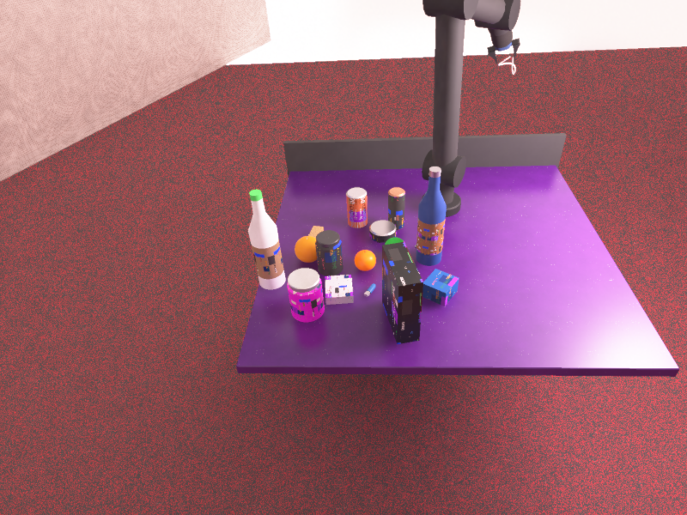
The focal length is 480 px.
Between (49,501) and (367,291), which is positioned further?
(49,501)

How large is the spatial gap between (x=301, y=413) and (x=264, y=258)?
85.7 cm

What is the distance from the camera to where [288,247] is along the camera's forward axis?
153.0cm

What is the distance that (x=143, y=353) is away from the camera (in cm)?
219.0

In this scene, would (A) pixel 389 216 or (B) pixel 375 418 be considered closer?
(A) pixel 389 216

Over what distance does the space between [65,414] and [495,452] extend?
1699mm

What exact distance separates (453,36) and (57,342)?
216.1 cm

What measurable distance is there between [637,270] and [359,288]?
1.807 metres

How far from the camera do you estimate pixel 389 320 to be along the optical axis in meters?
1.249

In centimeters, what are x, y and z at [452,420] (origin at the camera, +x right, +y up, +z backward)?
(42.0, -62.5, -184.5)

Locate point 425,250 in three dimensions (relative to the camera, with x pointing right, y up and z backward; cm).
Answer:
(23.7, 2.1, -139.1)

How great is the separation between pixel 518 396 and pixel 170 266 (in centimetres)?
189.2

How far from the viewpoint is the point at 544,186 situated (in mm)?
1730

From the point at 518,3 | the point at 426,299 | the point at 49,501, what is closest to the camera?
the point at 426,299

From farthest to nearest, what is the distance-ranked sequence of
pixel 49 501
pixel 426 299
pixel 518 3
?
1. pixel 49 501
2. pixel 518 3
3. pixel 426 299

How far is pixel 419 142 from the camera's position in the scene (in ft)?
5.945

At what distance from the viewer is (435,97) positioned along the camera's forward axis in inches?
54.42

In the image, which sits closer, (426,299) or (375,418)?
(426,299)

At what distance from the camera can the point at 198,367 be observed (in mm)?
2108

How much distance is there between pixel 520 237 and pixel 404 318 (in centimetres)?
58.7

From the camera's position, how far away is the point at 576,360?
1.129 metres

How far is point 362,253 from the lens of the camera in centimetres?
139.3

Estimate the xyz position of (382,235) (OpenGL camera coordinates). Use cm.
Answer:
(12.2, 6.8, -149.9)
